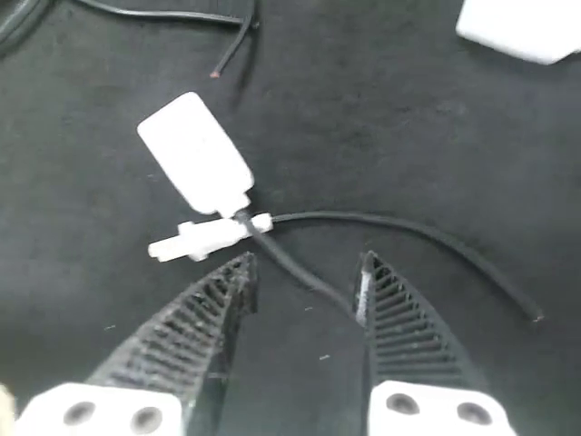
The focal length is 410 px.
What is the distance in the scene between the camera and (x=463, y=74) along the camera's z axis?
0.191 meters

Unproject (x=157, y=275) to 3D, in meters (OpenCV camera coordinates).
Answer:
(-0.061, 0.030, 0.197)

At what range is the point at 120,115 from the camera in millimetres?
205

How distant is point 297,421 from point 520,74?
186mm

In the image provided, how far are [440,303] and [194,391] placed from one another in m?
0.134

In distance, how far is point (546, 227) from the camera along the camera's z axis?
0.596 ft

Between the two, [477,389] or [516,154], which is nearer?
[477,389]

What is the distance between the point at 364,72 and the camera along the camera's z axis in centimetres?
19.5

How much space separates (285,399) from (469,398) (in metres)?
0.126

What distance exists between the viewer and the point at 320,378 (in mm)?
186

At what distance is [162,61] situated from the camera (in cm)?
20.5

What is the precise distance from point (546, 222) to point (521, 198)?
0.048 ft

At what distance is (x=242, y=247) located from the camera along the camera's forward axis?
194mm

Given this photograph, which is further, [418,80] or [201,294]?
[418,80]

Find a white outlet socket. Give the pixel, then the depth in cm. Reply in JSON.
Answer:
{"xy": [196, 154], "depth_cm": 18.0}

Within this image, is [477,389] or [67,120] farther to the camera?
[67,120]

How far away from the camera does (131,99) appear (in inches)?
8.07

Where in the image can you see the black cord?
(362, 216)

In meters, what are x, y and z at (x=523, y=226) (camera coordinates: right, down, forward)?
(0.105, 0.006, 0.183)

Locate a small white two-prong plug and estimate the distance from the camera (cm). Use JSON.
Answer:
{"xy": [205, 239], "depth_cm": 18.3}
